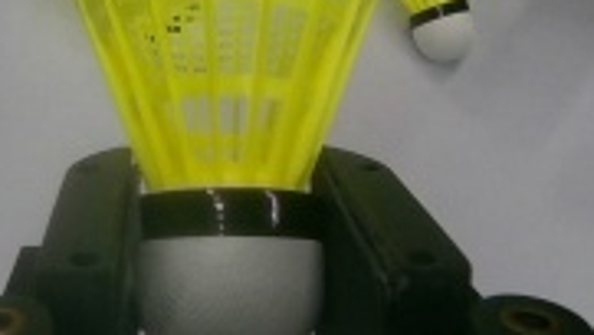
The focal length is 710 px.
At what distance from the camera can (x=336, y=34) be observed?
98mm

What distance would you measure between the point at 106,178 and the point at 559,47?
0.34 m

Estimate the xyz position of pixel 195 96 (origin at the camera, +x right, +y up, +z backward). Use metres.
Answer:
(-0.014, 0.009, -0.094)

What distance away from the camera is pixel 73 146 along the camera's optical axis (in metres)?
0.28

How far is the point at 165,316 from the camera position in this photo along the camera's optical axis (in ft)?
0.29

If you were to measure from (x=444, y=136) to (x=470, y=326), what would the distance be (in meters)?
0.27

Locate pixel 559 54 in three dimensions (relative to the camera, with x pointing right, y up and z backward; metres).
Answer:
(0.127, 0.057, -0.387)

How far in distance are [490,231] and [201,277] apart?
0.26 meters

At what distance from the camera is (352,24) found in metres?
0.10

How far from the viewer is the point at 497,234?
1.086 feet

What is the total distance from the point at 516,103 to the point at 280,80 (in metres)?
0.29

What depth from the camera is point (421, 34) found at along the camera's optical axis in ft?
1.12

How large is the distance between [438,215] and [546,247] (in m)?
0.05

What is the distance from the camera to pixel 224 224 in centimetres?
9.0

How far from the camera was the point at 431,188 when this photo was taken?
1.077 feet

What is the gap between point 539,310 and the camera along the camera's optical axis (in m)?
0.08

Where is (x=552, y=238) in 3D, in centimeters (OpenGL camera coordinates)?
(11.0, -3.1, -34.2)

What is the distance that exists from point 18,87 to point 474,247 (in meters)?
0.20
